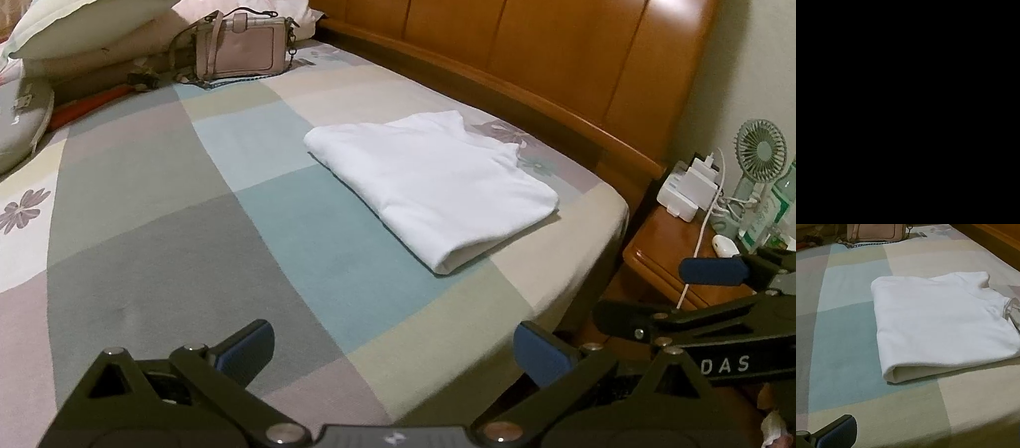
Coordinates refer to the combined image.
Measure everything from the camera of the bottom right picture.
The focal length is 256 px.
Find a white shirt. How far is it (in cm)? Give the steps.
Position in the image: (944, 322)
Edges: (876, 332), (1008, 305)
Span in pixels = sqrt((1008 - 876)**2 + (332 - 305)**2) = 135 px
Real span ~ 20.4 cm
Depth = focal length * real span / span in pixels = 256 * 20.4 / 135 = 38.7 cm
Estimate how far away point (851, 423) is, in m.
0.12
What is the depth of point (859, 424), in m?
0.28
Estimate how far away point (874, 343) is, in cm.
37.4
